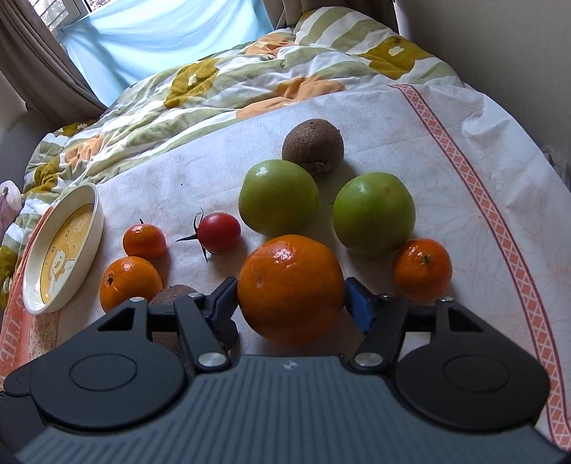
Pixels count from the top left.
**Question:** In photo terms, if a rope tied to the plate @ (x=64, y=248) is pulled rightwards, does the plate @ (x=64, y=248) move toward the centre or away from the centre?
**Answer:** toward the centre

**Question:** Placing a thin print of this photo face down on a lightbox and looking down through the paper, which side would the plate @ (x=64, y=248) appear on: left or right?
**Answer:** right

